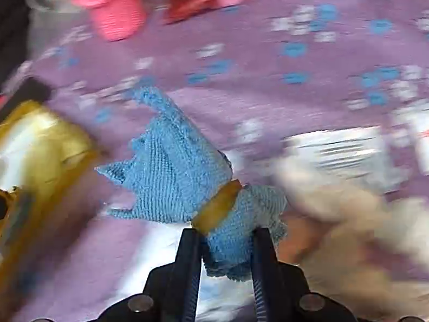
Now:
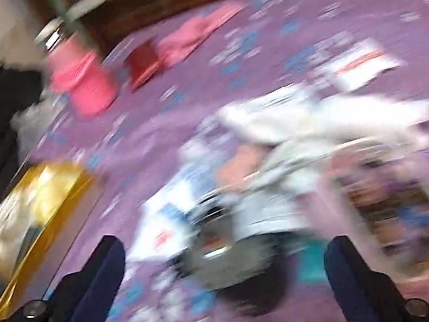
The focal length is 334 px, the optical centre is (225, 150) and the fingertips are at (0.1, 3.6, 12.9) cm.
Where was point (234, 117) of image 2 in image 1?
[286, 176]
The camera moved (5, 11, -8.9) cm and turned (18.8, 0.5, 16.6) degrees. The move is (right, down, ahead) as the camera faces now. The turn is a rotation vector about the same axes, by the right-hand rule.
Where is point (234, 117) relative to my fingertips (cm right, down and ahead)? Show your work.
Same point in image 1: (286, 176)
Lens distortion: small
Corrected for the turn = (286, 176) rotated by (-18.8, -0.5, -16.6) degrees = (309, 271)
Parallax in y = 271 - 117 = 154 px
Pixels from centre = 271 - 150 = 121 px
Depth = (focal length × move down - pixels from centre × move ahead) / parallax = (334 × 11 - 121 × (-8.9)) / 154 = (3674 - (-1076.9)) / 154 = 4750.9 / 154 = 30.8 cm
Right of the camera = (x - centre x) × depth / focal length = (234 - 225) × 30.8 / 334 = 0.8 cm
Down from the camera = (y - centre y) × depth / focal length = (117 - 150) × 30.8 / 334 = -3.0 cm
From the fingertips = (right, down, depth) - fingertips = (0.8, -3.0, 30.8) - (0.1, 3.6, 12.9) = (0.7, -6.6, 17.9) cm
Would closing now pinch that exact spot? no
